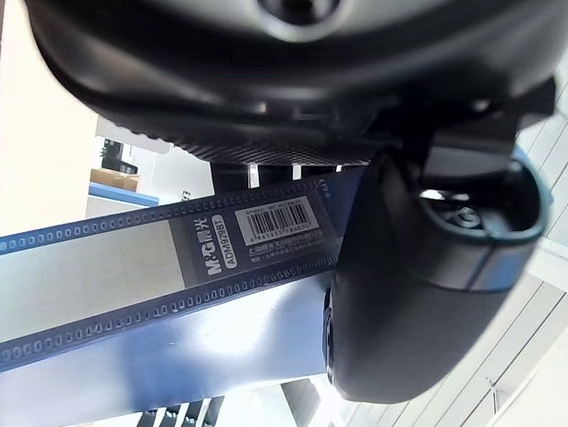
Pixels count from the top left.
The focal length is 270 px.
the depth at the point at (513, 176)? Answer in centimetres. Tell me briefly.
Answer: Roughly 4.4 cm from the viewpoint.
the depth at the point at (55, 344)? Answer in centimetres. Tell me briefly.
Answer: Roughly 6.9 cm from the viewpoint.
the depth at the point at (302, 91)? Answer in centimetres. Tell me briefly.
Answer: Roughly 4.6 cm from the viewpoint.
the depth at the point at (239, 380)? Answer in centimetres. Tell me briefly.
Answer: Roughly 12.5 cm from the viewpoint.
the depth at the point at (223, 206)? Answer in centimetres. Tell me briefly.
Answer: Roughly 9.1 cm from the viewpoint.
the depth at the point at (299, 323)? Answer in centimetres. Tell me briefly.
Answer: Roughly 10.5 cm from the viewpoint.
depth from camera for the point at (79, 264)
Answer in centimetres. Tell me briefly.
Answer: Depth: 8.0 cm.
